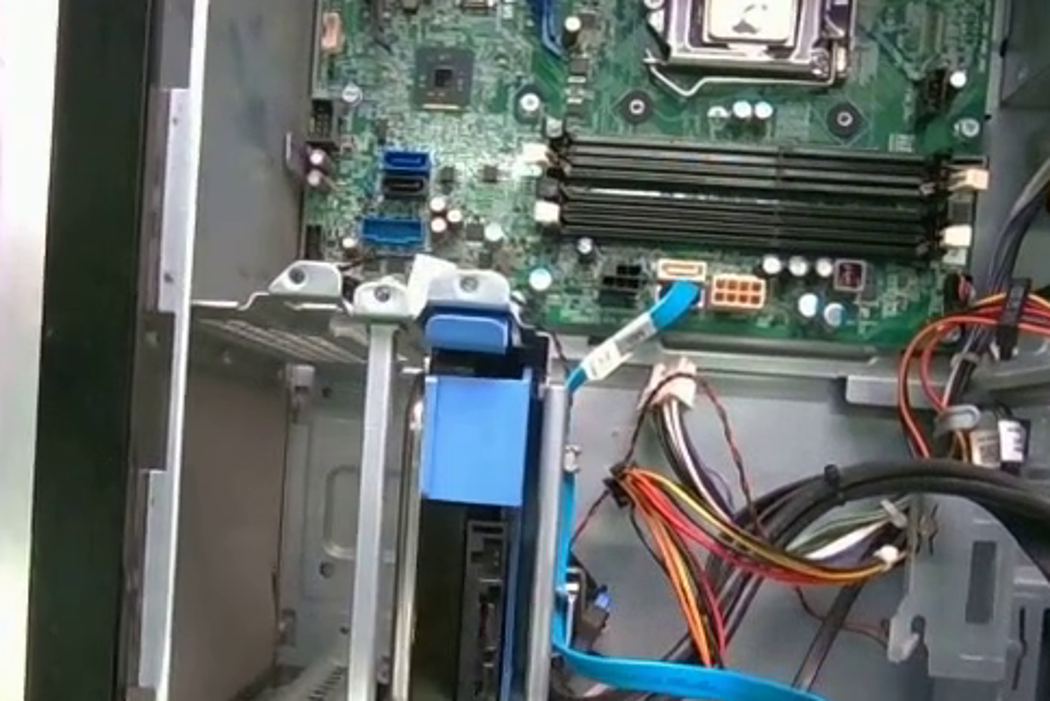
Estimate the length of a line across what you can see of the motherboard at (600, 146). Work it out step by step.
True size ≈ 25.2 cm
Edge pixels: (298, 146), (983, 146)
Size in pixels = 983 − 298 = 685 px
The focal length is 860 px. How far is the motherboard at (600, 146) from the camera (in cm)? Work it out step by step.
Distance from the camera = focal length × true size ÷ size in pixels = 860 × 25.2 ÷ 685 = 31.6 cm
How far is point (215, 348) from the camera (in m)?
0.251
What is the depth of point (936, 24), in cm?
31.1
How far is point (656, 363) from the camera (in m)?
0.327
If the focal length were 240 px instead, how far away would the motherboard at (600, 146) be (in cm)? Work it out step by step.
Distance from the camera = focal length × true size ÷ size in pixels = 240 × 25.2 ÷ 685 = 8.8 cm
